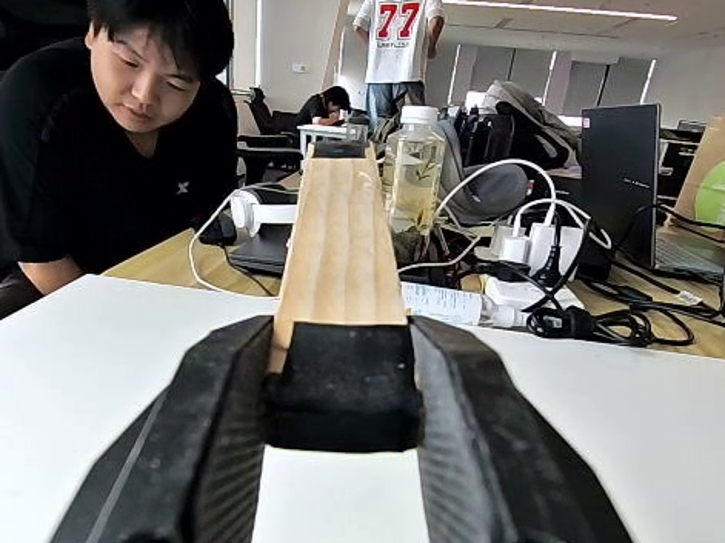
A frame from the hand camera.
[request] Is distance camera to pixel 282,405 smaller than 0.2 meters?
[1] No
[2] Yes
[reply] [2] Yes
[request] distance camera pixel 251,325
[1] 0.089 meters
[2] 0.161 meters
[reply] [1] 0.089 meters
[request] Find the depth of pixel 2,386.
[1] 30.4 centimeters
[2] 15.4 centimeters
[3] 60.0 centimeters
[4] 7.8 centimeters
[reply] [1] 30.4 centimeters
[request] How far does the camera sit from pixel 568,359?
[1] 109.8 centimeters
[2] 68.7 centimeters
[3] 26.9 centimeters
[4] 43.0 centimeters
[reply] [4] 43.0 centimeters
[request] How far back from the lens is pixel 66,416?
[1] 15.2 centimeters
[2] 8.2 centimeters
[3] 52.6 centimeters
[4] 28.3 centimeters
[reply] [4] 28.3 centimeters
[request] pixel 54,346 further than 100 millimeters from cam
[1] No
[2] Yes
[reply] [2] Yes
